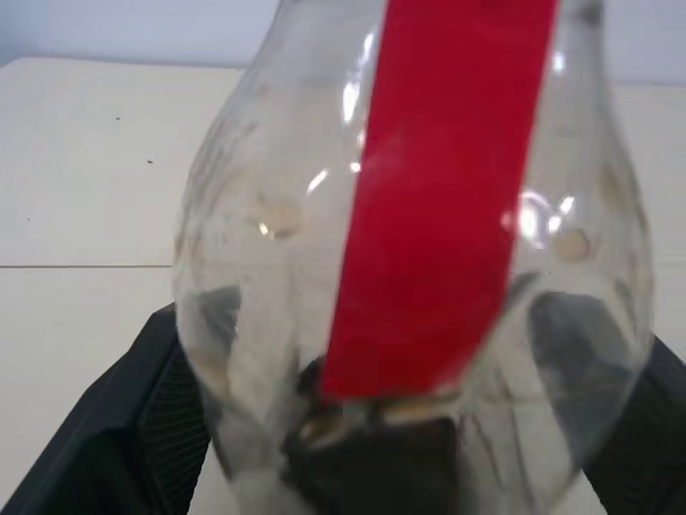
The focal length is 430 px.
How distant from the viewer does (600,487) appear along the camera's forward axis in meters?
0.07

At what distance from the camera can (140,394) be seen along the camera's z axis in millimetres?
60

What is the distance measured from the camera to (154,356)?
6.6 cm

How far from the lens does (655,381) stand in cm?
6.6

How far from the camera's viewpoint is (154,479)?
61mm

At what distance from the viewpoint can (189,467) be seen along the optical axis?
6.9 centimetres

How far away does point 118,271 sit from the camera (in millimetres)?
191

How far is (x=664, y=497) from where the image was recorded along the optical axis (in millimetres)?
65
